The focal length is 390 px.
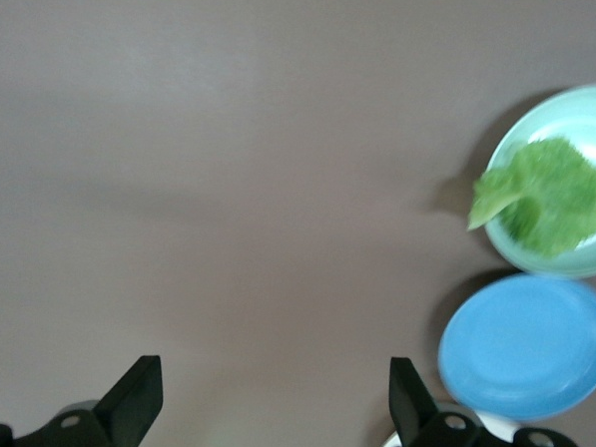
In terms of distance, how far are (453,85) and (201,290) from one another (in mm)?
376

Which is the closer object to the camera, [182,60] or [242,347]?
[182,60]

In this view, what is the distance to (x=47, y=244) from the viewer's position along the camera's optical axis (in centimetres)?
49.2

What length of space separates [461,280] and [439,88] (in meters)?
0.222

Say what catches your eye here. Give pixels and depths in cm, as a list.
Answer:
- lettuce (545,194): 40.0 cm

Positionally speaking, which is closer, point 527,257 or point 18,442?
point 18,442

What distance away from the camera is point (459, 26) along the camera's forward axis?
38.8cm

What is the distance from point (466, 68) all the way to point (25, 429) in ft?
2.554

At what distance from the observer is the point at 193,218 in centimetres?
46.4

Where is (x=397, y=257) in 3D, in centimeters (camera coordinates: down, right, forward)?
(4.1, 11.8, 45.8)

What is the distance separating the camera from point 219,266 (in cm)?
47.8

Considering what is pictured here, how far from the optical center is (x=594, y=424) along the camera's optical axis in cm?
49.6

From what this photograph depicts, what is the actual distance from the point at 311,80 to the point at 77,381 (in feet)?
1.713

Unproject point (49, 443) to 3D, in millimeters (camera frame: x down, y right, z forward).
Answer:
(56, -63, 97)

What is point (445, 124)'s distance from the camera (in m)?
0.414

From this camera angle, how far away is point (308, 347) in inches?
19.70

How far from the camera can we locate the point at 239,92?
42.2cm

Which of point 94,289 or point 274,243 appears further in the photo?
point 94,289
